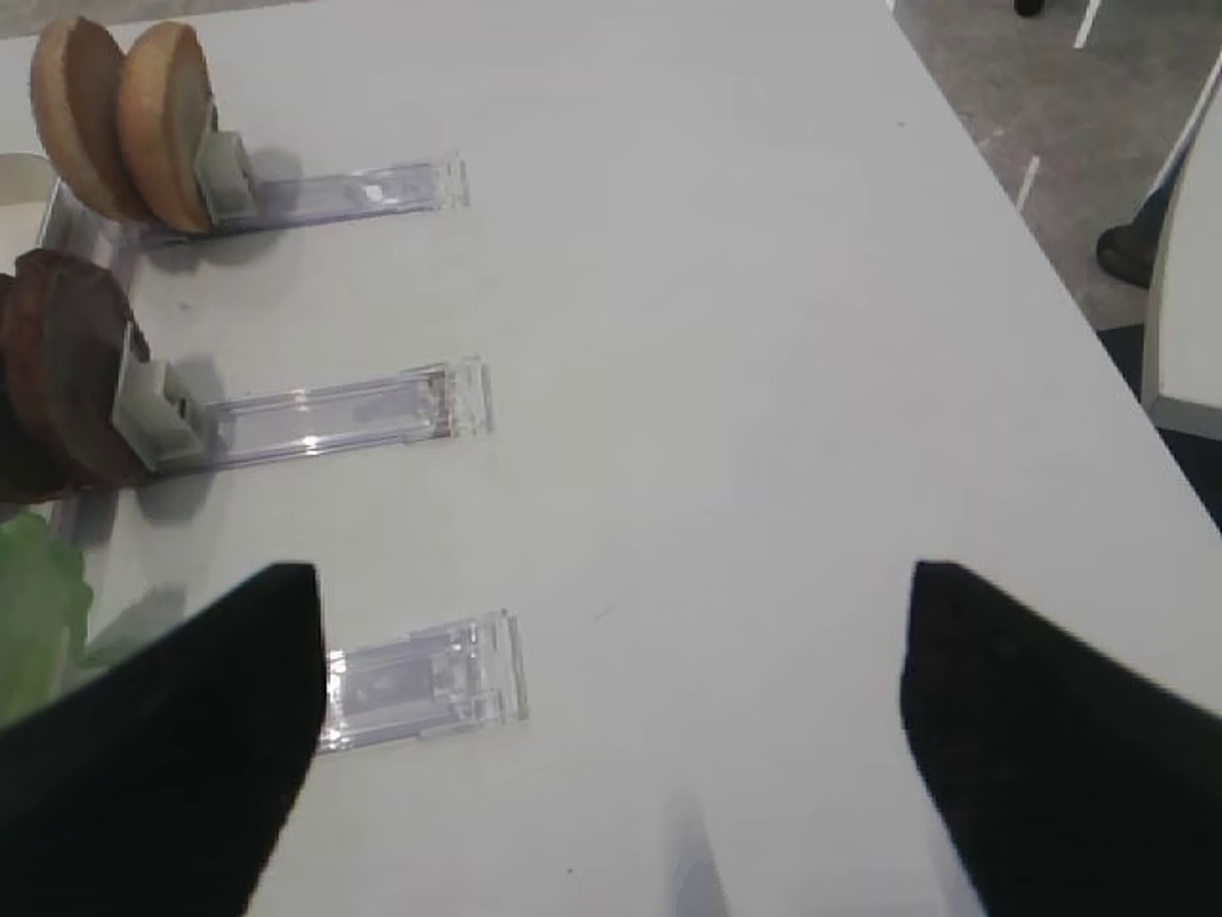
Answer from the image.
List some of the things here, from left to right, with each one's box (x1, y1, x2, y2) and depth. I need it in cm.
- brown round patty: [0, 250, 147, 487]; 32.8 cm
- tan bun slice: [31, 17, 151, 222]; 39.9 cm
- tan bun slice: [118, 23, 212, 233]; 41.0 cm
- clear plastic rail: [141, 153, 470, 246]; 49.5 cm
- clear plastic rail: [157, 357, 493, 478]; 40.9 cm
- clear plastic rail: [319, 611, 527, 753]; 33.4 cm

